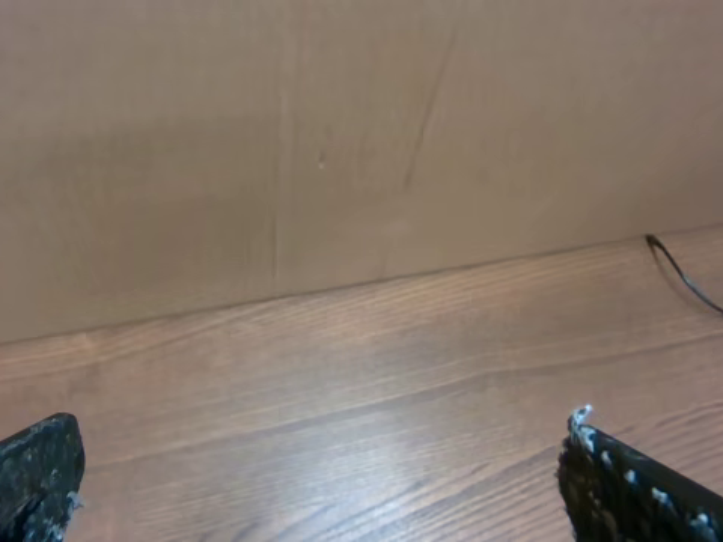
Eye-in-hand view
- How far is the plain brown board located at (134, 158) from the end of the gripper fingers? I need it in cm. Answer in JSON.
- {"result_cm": 38.5}
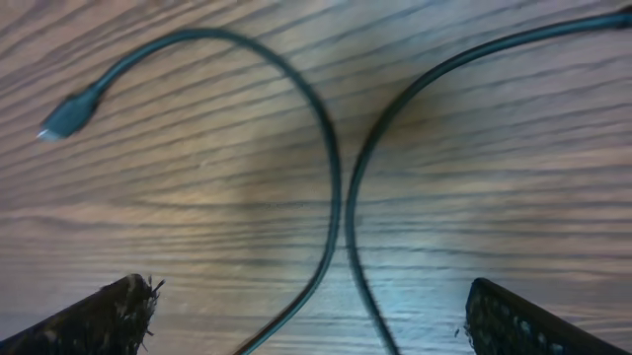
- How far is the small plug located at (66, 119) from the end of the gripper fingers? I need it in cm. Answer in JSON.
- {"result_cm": 15.4}
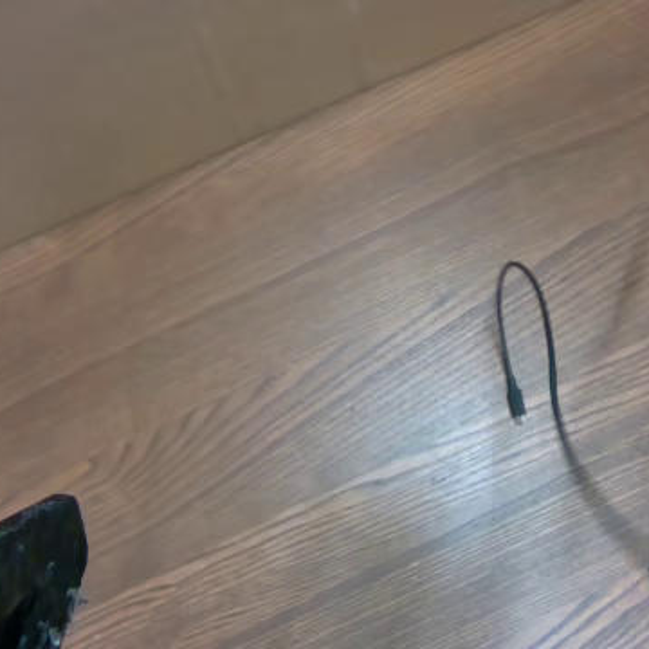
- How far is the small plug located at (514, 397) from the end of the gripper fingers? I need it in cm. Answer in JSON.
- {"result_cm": 44.8}
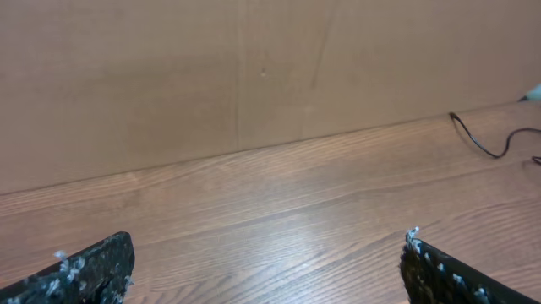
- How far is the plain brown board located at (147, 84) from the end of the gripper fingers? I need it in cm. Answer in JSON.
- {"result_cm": 40.4}
